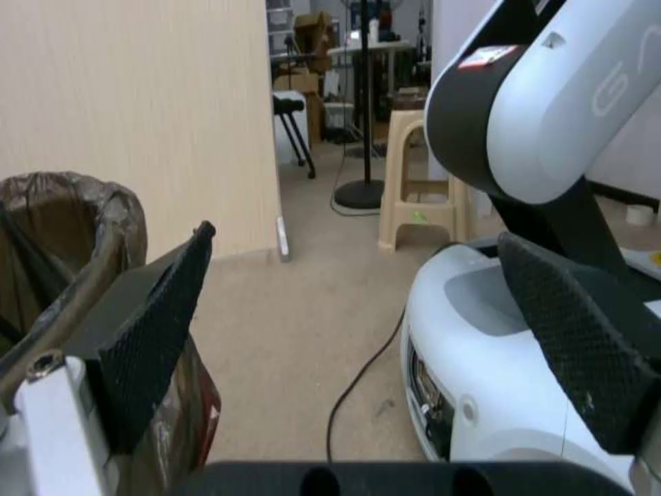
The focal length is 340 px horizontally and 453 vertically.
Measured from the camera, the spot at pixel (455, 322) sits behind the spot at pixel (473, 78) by 0.109 meters.
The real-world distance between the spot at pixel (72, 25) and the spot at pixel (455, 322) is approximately 1.370 meters.
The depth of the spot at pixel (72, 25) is 1.109 meters.
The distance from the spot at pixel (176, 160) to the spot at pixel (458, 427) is 1.197 meters.
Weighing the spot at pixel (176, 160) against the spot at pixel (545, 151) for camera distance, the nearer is the spot at pixel (545, 151).
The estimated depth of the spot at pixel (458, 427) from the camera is 0.477 meters.
